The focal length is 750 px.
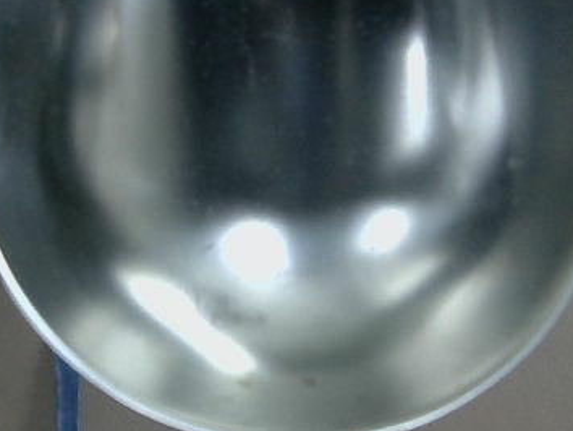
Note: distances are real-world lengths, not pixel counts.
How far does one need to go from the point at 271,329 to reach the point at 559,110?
2.60 inches

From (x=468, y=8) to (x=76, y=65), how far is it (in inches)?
2.85

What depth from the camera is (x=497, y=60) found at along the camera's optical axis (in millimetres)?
142

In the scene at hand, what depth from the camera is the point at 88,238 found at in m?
0.13

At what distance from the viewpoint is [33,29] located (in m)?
0.12

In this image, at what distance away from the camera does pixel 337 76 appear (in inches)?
5.53

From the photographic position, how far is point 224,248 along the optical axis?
5.26 inches

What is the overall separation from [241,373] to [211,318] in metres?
0.01

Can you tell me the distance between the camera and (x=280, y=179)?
13.8cm

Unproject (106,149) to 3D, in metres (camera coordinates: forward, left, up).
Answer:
(0.131, 0.032, 0.012)

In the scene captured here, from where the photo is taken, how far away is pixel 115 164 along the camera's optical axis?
0.13 m

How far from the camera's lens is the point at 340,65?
0.14m

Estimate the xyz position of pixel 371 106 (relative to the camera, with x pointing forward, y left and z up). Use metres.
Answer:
(0.141, -0.016, 0.020)

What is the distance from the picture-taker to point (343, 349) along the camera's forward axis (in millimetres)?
127

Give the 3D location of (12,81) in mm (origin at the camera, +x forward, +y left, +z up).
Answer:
(123, 46, 23)

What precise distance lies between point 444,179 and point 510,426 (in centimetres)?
15.9
